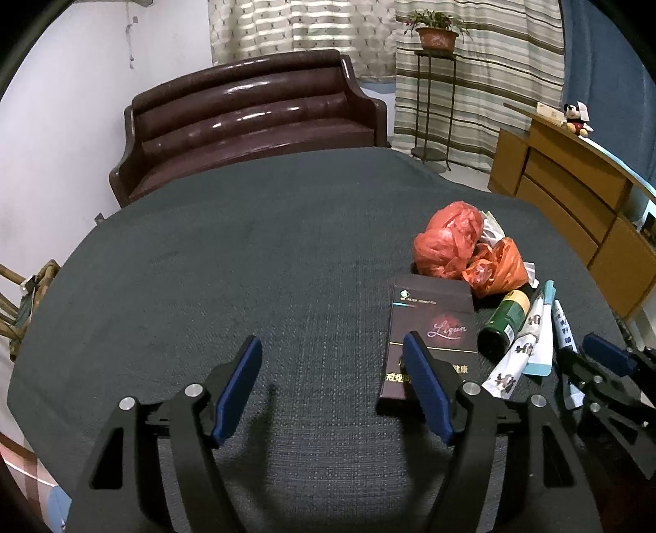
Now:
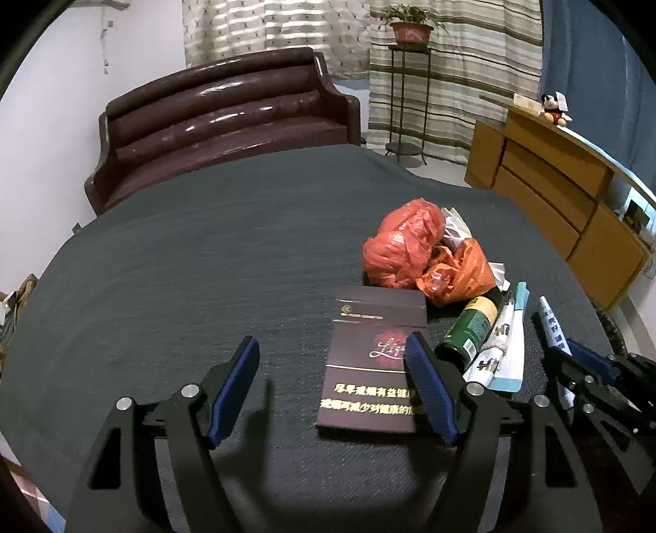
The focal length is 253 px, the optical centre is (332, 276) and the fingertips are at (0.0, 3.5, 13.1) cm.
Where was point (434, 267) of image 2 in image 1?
[477, 262]
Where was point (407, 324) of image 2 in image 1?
[457, 310]
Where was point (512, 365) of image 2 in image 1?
[543, 351]
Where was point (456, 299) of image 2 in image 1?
[496, 292]
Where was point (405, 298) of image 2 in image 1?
[453, 287]
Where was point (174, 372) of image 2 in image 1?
[226, 354]
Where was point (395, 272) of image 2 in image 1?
[443, 264]
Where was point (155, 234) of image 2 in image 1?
[193, 223]
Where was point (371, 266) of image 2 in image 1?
[422, 258]
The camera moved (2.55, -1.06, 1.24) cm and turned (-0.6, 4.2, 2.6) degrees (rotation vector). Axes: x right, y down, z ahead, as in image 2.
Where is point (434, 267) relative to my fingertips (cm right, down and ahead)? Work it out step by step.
In image 1: (477, 262)
Lens distortion: too large to triangulate
Estimated depth ≈ 15.0 cm
Right of the camera ≈ 6.5 cm
Down from the camera ≈ -0.5 cm
From the fingertips = (right, down, depth) - fingertips = (6.5, -0.5, 15.0) - (0.0, 3.5, 13.1) = (6.5, -4.0, 1.9) cm
Would the fingertips close on that exact spot? no
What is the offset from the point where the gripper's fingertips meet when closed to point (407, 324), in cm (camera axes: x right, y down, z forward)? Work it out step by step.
In image 1: (457, 310)
Lens distortion: too large to triangulate
Estimated depth ≈ 13.3 cm
Right of the camera ≈ 4.2 cm
Down from the camera ≈ 2.7 cm
From the fingertips = (right, down, depth) - fingertips = (4.2, 2.7, 13.3) - (0.0, 3.5, 13.1) = (4.2, -0.8, 0.2) cm
Would the fingertips close on that exact spot? maybe
